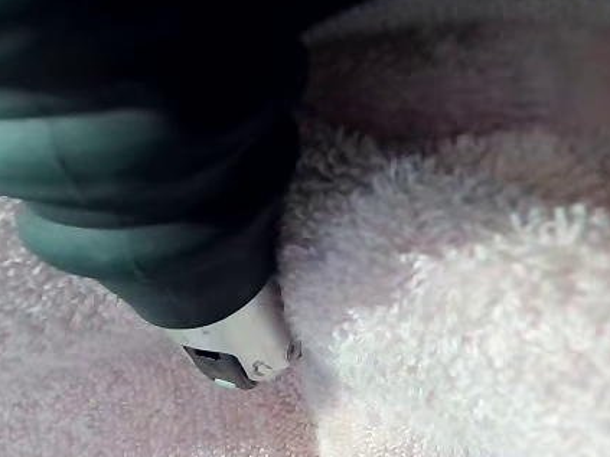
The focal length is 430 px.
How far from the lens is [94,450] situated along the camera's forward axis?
0.099 m

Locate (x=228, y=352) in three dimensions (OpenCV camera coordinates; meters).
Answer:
(-0.012, 0.020, 0.070)

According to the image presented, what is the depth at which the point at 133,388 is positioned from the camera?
102 mm

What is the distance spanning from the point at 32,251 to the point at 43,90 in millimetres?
26

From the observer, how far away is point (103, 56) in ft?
0.123

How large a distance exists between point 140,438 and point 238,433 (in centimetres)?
2.3

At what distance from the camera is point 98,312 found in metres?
0.087

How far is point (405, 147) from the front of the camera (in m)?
0.062

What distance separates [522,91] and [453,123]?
10mm

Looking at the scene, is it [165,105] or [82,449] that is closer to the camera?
[165,105]

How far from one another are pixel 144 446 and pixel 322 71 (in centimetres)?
9.2

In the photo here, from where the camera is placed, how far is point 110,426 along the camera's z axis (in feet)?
0.328

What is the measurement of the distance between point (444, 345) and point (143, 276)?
0.133 ft

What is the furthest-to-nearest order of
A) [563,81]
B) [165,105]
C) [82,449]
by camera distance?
[82,449] > [563,81] > [165,105]

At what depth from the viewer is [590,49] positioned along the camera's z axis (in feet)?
0.204

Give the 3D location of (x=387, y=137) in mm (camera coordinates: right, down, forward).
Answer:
(12, -13, 64)

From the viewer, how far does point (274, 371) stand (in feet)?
0.265

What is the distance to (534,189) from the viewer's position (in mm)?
55

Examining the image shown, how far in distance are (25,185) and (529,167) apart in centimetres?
5.9

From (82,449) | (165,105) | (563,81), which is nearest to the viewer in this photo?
(165,105)

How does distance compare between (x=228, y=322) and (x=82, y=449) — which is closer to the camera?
(x=228, y=322)

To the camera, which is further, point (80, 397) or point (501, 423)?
point (80, 397)

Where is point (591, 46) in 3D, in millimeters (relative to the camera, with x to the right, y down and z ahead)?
(41, -26, 62)
